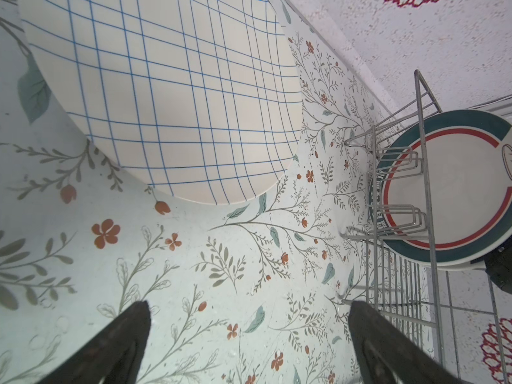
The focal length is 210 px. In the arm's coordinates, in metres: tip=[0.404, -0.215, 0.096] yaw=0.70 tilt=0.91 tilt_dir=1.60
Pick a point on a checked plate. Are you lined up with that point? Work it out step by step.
Checked plate: at (166, 100)
Where the gripper would land, going straight down: (180, 280)
Offset right in the image ≈ -0.022 m
Offset up in the image ≈ 0.131 m
Image right, in the arm's axes = (cos(yaw), sin(yaw)) = (cos(0.70), sin(0.70)) = (0.765, 0.644)
Image up, in the arm's axes = (-sin(yaw), cos(yaw)) = (-0.644, 0.765)
Move = offset right · image right + offset up · image up = -0.022 · (0.765, 0.644) + 0.131 · (-0.644, 0.765) = (-0.101, 0.086) m
Goal = tip + move = (0.404, -0.215) + (-0.101, 0.086) = (0.303, -0.129) m
Distance to move = √((-0.101)² + 0.086²) = 0.133 m
Lined up (within 0.02 m)? 0.133 ≥ 0.02, so no
